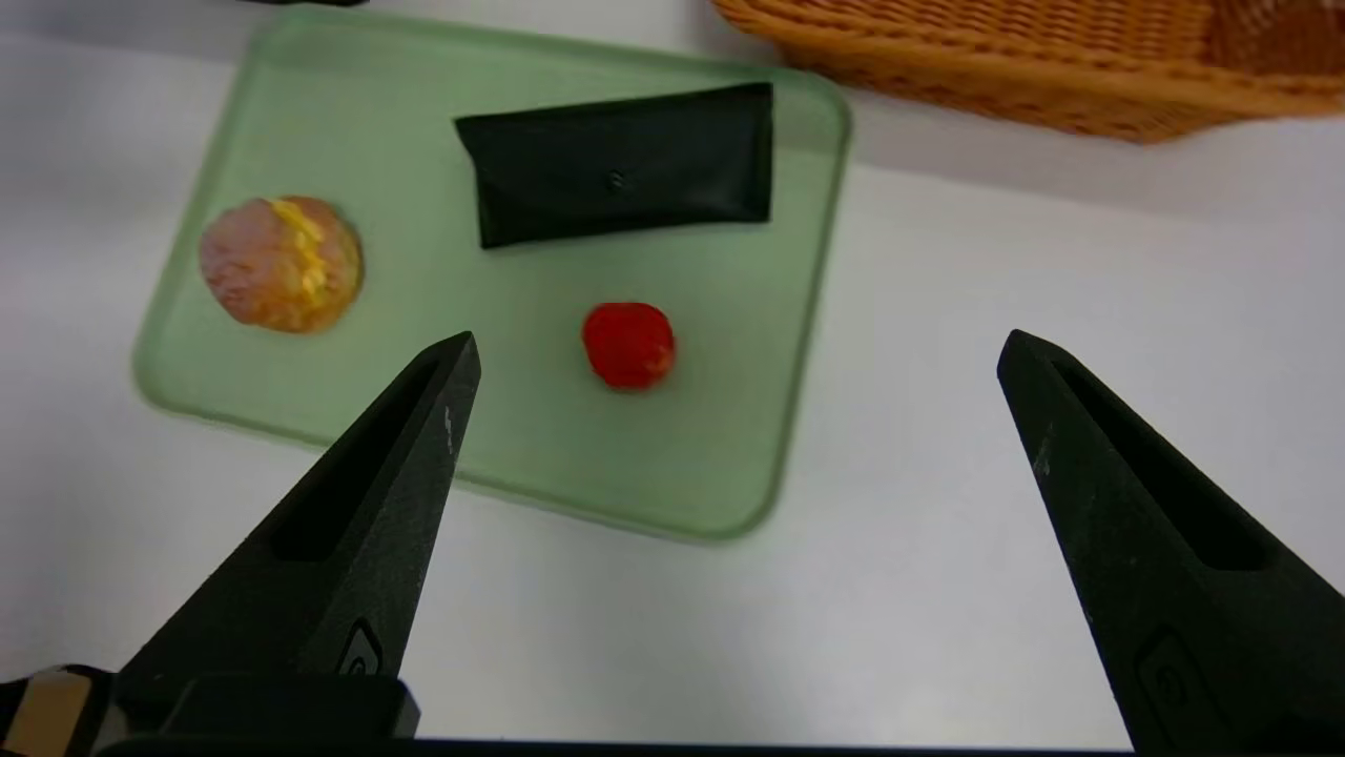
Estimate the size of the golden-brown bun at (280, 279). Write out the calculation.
Actual size ≈ 7.1 cm
Endpoints: (280, 199), (280, 330)
Size in pixels = 330 - 199 = 131 px
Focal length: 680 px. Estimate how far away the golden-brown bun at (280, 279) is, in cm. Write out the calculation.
Distance from the camera = focal length * actual size / size in pixels = 680 * 7.1 / 131 = 36.9 cm
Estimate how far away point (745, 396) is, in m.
0.365
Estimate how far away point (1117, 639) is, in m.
0.085
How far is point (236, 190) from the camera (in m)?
0.420
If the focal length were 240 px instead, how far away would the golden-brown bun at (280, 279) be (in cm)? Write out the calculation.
Distance from the camera = focal length * actual size / size in pixels = 240 * 7.1 / 131 = 13.0 cm
